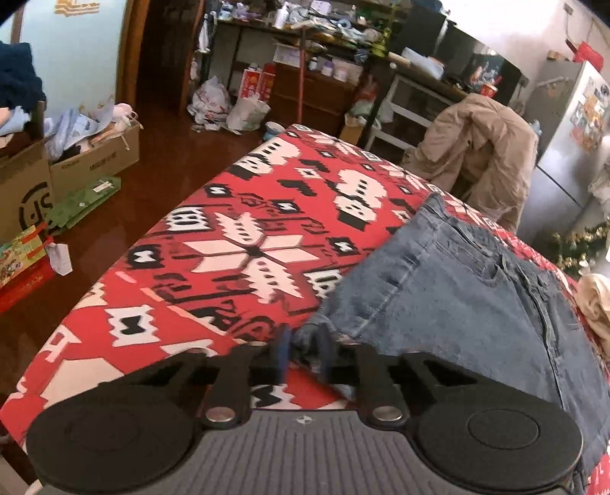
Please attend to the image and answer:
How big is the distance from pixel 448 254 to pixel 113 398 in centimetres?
31.6

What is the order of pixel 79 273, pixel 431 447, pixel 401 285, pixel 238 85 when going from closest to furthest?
pixel 431 447 → pixel 401 285 → pixel 79 273 → pixel 238 85

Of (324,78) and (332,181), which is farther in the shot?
(324,78)

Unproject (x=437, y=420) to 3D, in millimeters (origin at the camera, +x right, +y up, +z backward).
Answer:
(31, -37, -54)

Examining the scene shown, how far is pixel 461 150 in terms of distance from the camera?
936 millimetres

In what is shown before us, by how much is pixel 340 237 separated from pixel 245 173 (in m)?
0.13

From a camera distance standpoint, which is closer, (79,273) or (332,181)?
(332,181)

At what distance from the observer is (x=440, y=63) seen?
1075 mm

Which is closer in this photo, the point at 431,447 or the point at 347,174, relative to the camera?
the point at 431,447

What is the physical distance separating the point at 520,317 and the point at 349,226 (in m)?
0.22

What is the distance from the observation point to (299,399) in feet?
0.47

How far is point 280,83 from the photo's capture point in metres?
1.46

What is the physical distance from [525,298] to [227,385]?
0.36 metres

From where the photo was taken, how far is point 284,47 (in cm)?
132.8

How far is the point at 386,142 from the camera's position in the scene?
1.70 meters

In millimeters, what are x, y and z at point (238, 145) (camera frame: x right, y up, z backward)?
(-389, 703, -1527)

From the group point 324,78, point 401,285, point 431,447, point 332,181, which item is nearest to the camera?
point 431,447

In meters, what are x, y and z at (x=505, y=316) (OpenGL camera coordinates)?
(0.209, -0.054, -0.240)

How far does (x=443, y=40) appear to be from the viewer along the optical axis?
1.21 m

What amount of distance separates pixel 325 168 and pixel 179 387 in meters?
0.35

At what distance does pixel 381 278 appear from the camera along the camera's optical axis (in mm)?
222

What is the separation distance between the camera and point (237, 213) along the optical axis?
242 millimetres

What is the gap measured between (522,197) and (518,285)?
0.81m
